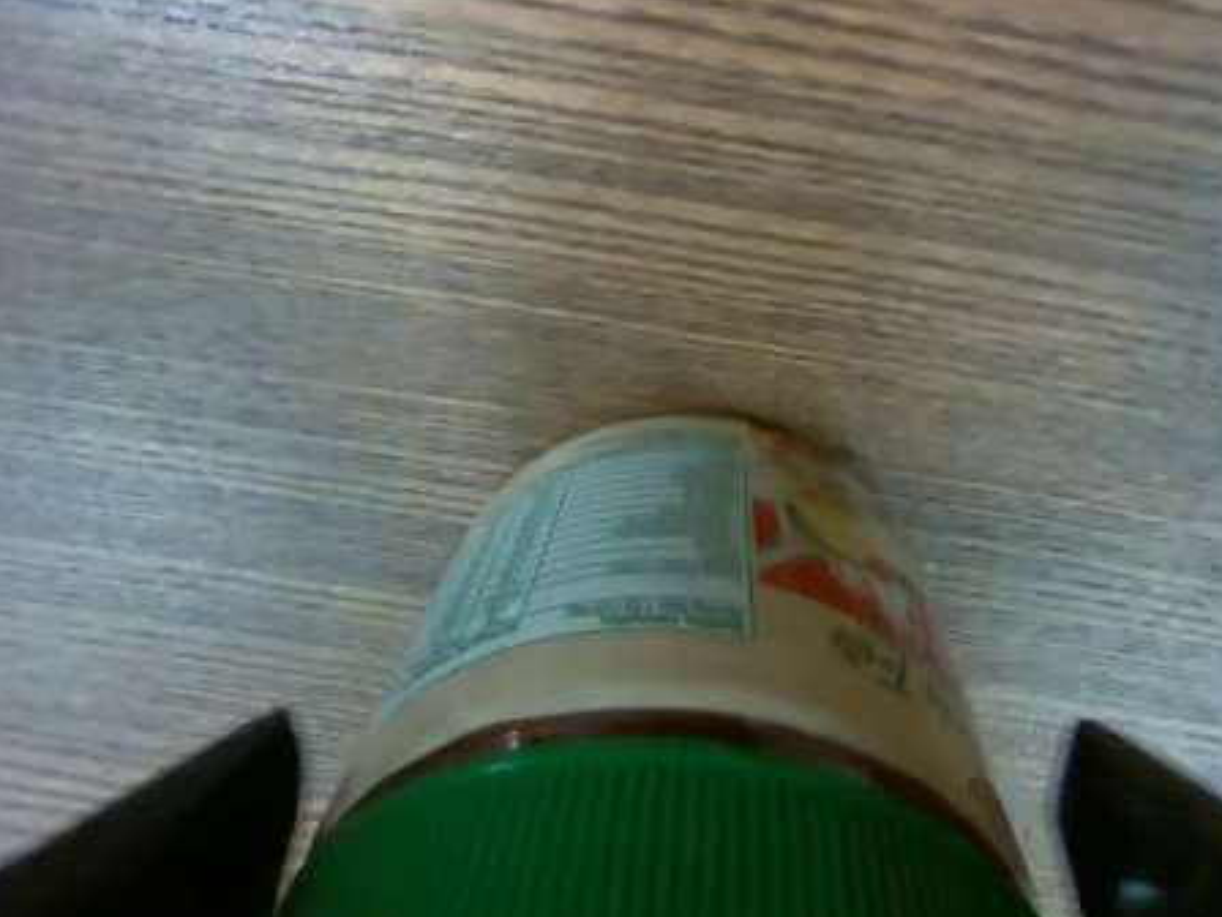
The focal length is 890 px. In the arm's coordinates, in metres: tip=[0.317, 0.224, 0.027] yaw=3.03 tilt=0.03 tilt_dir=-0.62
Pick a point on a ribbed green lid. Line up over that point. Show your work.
Ribbed green lid: at (574, 833)
Spot straight below the gripper: (687, 571)
Offset right in the image: about -0.005 m
Offset up in the image: about 0.025 m, after correcting for the viewing angle (in raw pixels, the point is below the landing spot)
Image right, in the arm's axes = (cos(yaw), sin(yaw)) = (cos(3.03), sin(3.03)) = (-0.994, 0.111)
Image up, in the arm's axes = (-sin(yaw), cos(yaw)) = (-0.111, -0.994)
Move = offset right * image right + offset up * image up = -0.005 * (-0.994, 0.111) + 0.025 * (-0.111, -0.994) = (0.002, -0.025) m
New position = tip + move = (0.317, 0.224) + (0.002, -0.025) = (0.319, 0.199) m
Distance to move = sqrt(0.002^2 + (-0.025)^2) = 0.025 m
Lined up to begin with (within 0.02 m)? 0.025 >= 0.02, so no
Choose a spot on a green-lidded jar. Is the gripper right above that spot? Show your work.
Green-lidded jar: at (672, 751)
Spot straight below the gripper: (687, 571)
Offset right in the image: about 0.001 m
Offset up in the image: about 0.026 m, after correcting for the viewing angle (in raw pixels, the point is below the landing spot)
Image right, in the arm's axes = (cos(yaw), sin(yaw)) = (cos(3.03), sin(3.03)) = (-0.994, 0.111)
Image up, in the arm's axes = (-sin(yaw), cos(yaw)) = (-0.111, -0.994)
Move = offset right * image right + offset up * image up = 0.001 * (-0.994, 0.111) + 0.026 * (-0.111, -0.994) = (-0.004, -0.026) m
New position = tip + move = (0.317, 0.224) + (-0.004, -0.026) = (0.313, 0.198) m
Distance to move = sqrt((-0.004)^2 + (-0.026)^2) = 0.026 m
Lined up (within 0.02 m)? 0.026 >= 0.02, so no
